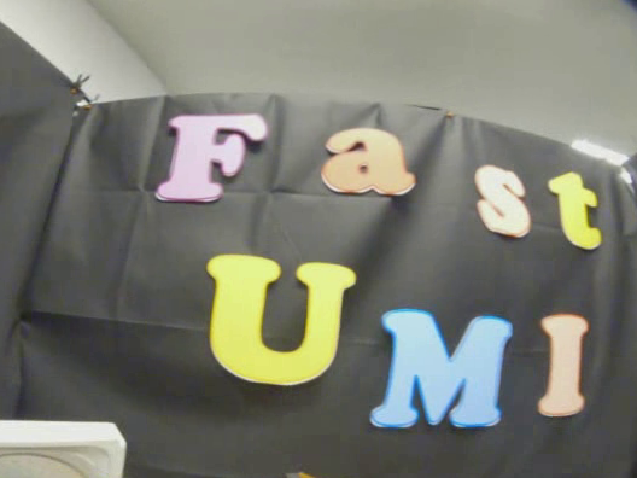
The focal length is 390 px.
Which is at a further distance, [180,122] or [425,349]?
[180,122]

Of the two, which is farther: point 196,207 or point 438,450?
point 196,207

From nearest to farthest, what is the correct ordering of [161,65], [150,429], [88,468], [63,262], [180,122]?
1. [88,468]
2. [150,429]
3. [63,262]
4. [180,122]
5. [161,65]

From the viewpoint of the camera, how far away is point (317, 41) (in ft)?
7.417

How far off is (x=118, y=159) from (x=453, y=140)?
0.996 m

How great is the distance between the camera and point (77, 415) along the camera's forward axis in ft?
2.356

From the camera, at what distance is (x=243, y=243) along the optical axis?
94.5 cm

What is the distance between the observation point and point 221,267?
900mm

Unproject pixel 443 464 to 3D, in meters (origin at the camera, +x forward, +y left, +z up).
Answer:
(0.750, -0.347, -0.573)

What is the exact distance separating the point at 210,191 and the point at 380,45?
1.942 metres

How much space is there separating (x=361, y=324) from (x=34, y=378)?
0.865 meters

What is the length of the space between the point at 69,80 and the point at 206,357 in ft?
3.745

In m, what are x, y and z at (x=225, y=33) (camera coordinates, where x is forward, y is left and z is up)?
(2.220, 0.484, 1.613)

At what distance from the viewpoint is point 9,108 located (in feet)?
2.516

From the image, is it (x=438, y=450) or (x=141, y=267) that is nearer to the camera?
(x=438, y=450)

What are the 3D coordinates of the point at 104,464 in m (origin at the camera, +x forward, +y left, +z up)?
(0.310, 0.230, -0.285)

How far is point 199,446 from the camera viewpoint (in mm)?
739

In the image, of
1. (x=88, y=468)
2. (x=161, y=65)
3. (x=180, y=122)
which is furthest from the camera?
(x=161, y=65)

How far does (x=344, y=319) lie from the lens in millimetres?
886

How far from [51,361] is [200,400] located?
0.422 meters

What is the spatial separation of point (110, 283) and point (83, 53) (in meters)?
1.771

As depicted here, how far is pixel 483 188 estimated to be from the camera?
105.8cm

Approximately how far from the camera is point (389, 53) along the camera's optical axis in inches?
89.35
